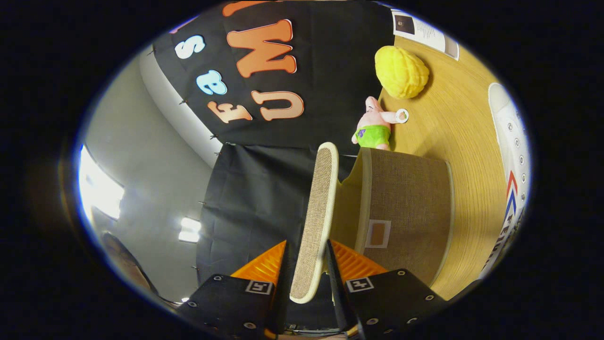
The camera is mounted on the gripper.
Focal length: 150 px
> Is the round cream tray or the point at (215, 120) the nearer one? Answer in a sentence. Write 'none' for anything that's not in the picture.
none
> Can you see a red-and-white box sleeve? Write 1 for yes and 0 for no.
0
